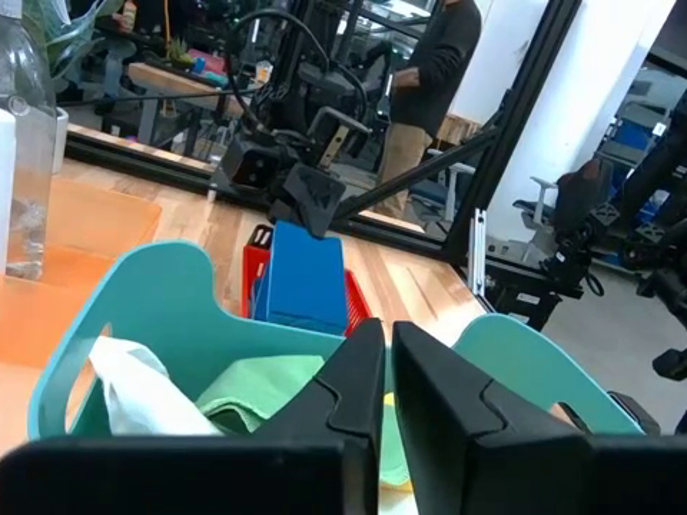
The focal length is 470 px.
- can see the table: True
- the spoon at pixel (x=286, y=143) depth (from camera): Not found
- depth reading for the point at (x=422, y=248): 81.2 cm
